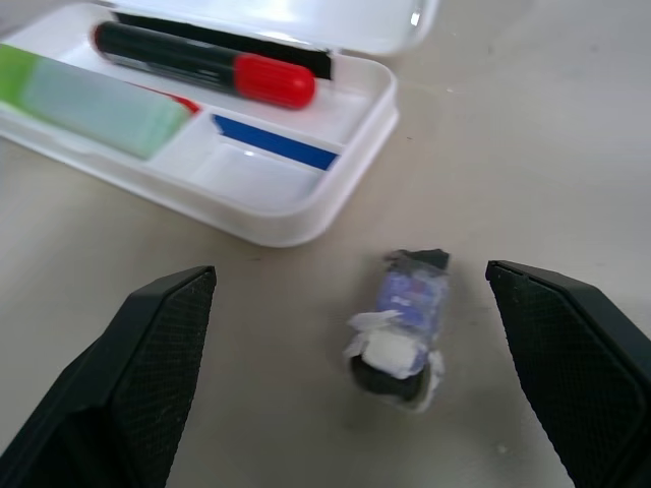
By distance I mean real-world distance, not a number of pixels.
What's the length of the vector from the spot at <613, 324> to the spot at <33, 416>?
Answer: The distance of the spot at <613, 324> from the spot at <33, 416> is about 8.9 centimetres.
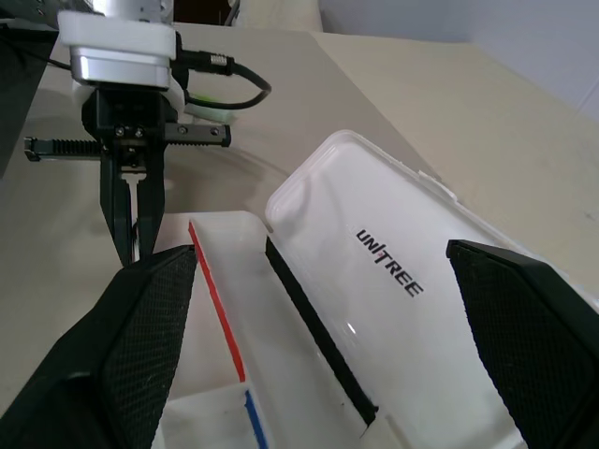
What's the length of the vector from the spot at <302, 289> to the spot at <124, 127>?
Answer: The distance of the spot at <302, 289> from the spot at <124, 127> is about 14.4 centimetres.
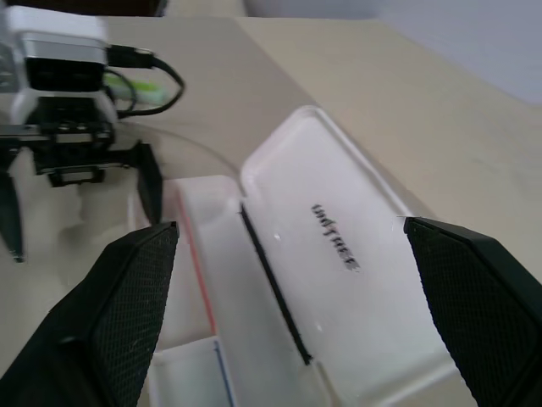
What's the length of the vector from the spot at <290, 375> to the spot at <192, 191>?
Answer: The distance of the spot at <290, 375> from the spot at <192, 191> is about 16.9 centimetres.
